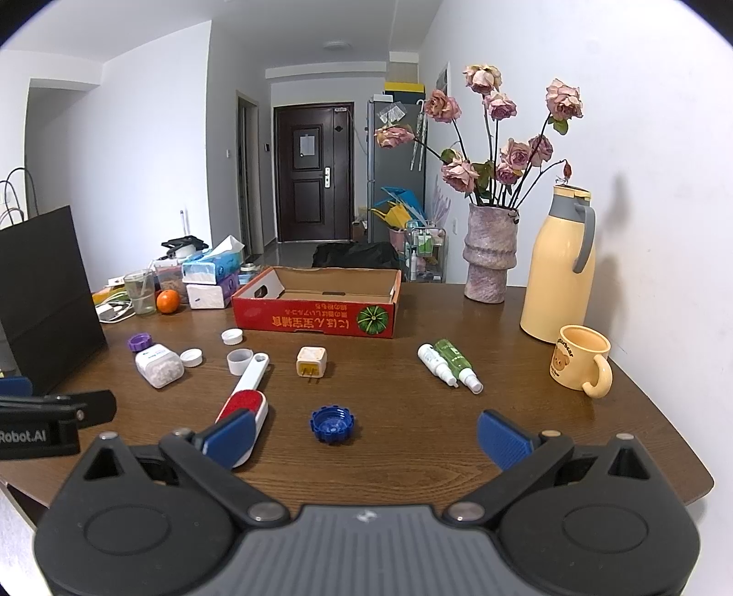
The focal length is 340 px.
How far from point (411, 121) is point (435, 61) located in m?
0.710

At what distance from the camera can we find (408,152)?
118.78 inches

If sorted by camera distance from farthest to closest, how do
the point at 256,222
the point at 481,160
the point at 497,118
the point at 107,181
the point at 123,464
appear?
1. the point at 256,222
2. the point at 107,181
3. the point at 481,160
4. the point at 497,118
5. the point at 123,464

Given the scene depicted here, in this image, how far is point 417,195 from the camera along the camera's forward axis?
3212mm

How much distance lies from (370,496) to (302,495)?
0.073 metres

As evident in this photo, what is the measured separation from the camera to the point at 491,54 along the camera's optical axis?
1.137 meters

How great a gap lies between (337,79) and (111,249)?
12.429 ft

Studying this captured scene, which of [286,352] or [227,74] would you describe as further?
[227,74]

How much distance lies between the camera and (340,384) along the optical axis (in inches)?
20.63

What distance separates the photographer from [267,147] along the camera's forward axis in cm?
423.5

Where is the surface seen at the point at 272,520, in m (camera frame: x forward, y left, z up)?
(0.053, 0.017, -0.034)

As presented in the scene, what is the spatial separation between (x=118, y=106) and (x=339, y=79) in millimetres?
3103

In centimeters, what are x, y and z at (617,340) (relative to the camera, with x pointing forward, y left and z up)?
(62.7, -56.8, -2.0)

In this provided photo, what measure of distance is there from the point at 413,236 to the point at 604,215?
1.695 metres

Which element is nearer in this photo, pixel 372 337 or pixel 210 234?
pixel 372 337

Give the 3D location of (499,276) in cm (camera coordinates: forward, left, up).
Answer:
(80.2, -32.7, 13.8)

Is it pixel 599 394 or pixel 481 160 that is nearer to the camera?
pixel 599 394

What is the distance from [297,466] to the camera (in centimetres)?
37.2

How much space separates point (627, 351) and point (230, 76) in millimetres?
3989

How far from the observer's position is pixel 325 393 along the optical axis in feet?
1.644

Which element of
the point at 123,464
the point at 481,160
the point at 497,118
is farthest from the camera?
the point at 481,160

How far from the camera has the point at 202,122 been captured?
7.756 feet

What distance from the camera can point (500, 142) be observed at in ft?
4.090
